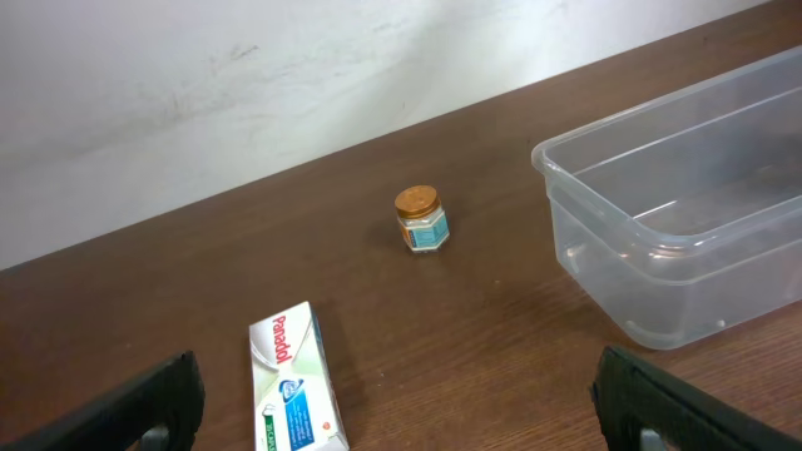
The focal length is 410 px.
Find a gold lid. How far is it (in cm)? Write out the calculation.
Position in the image: (416, 201)
Edges: (398, 211), (435, 193)
Size in pixels = √((435 − 398)² + (211 − 193)²) = 41 px
Actual size ≈ 3.7 cm
Distance = focal length × actual size ÷ size in pixels = 410 × 3.7 ÷ 41 = 37.0 cm
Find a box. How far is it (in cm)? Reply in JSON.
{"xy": [674, 176], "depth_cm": 32.8}
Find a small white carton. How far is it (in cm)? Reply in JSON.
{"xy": [298, 425], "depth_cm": 24.2}
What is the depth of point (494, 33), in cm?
58.8
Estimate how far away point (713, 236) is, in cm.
19.7
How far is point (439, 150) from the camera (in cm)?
53.5
